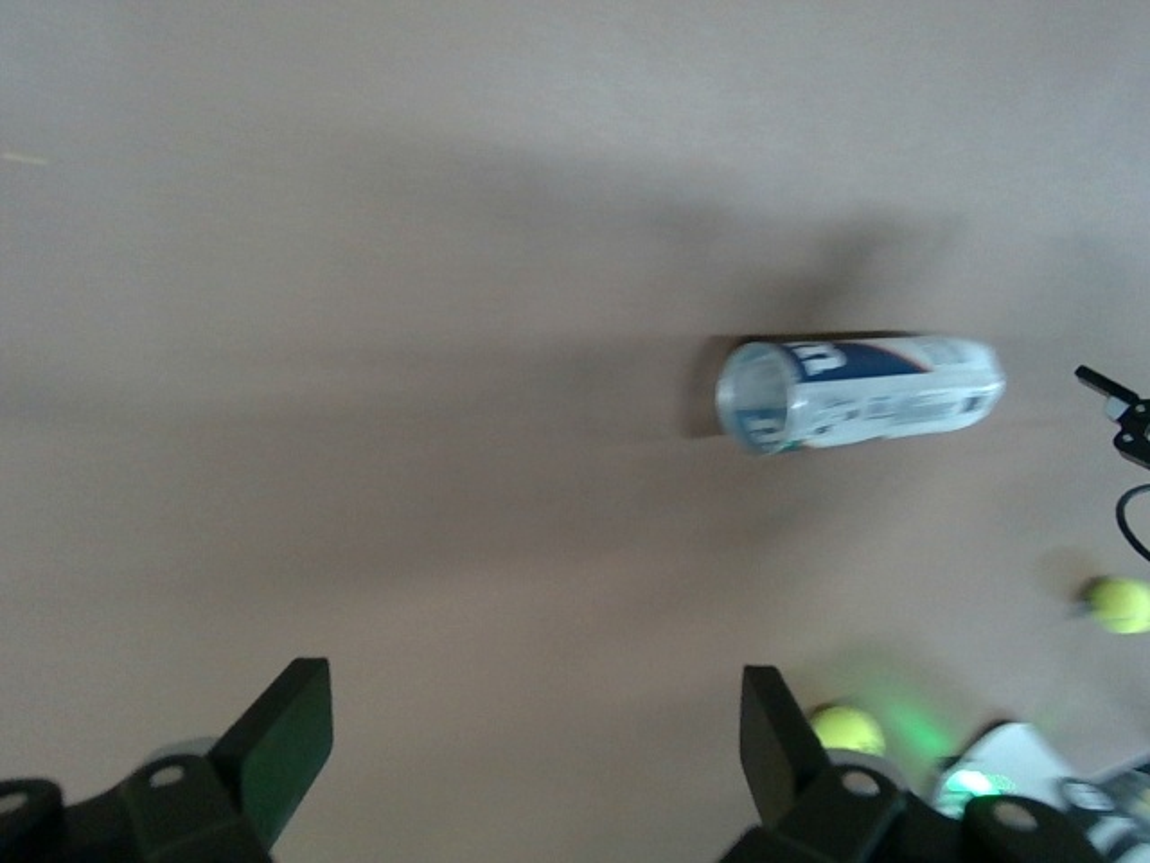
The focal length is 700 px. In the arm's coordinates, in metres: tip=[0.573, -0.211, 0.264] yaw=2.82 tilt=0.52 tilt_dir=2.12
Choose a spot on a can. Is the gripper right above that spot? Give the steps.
Can: pixel (784, 394)
Spot straight below the gripper: (371, 382)
Offset right in the image ≈ 0.253 m
Offset up in the image ≈ -0.036 m
Image right, in the arm's axes = (cos(yaw), sin(yaw)) = (cos(2.82), sin(2.82)) = (-0.949, 0.316)
Image up, in the arm's axes = (-sin(yaw), cos(yaw)) = (-0.316, -0.949)
Move = offset right × image right + offset up × image up = 0.253 × (-0.949, 0.316) + (-0.036) × (-0.316, -0.949) = (-0.229, 0.114) m
New position = tip + move = (0.573, -0.211) + (-0.229, 0.114) = (0.344, -0.097) m
Distance to move = √((-0.229)² + 0.114²) = 0.256 m
Lined up (within 0.02 m)? 0.256 ≥ 0.02, so no
